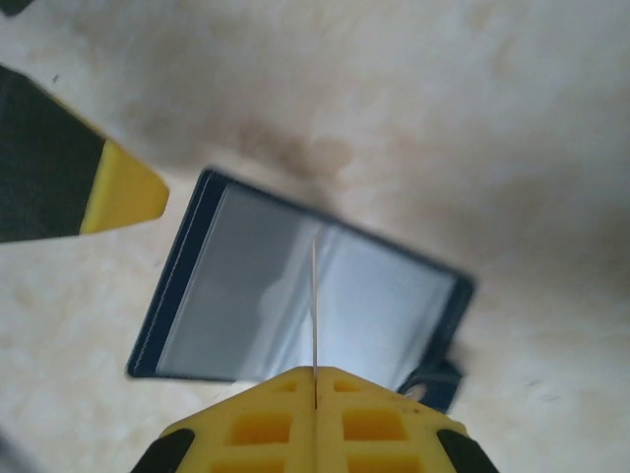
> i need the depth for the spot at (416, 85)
20.7 cm
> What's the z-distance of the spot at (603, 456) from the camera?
16.8 cm
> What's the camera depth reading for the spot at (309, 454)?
5.7 cm
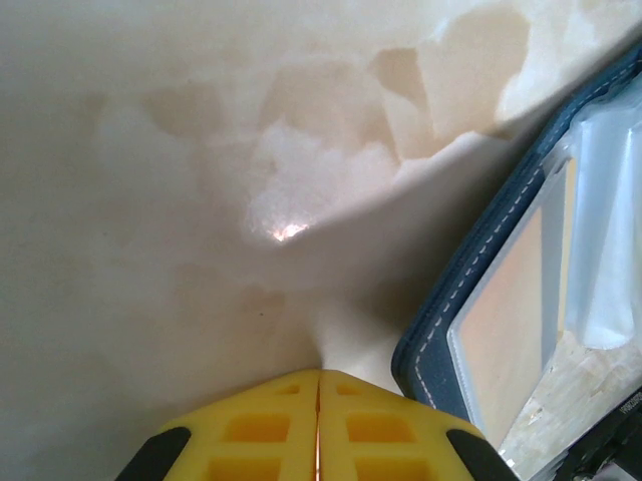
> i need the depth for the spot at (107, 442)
6.9 cm
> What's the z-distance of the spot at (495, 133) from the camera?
8.8 cm
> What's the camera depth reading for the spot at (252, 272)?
6.9 cm
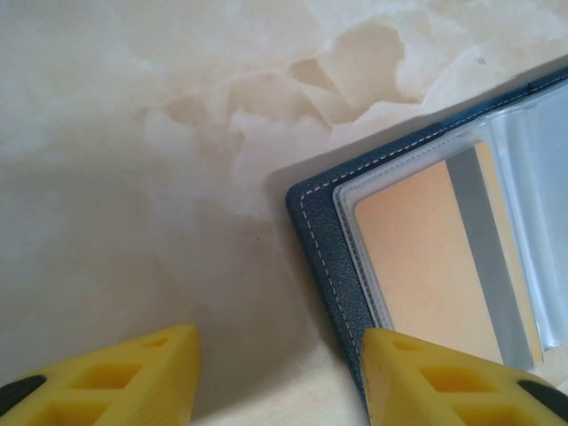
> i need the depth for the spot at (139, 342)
7.9 cm
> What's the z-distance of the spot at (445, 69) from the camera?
11.6 cm
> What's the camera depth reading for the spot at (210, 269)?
9.5 cm
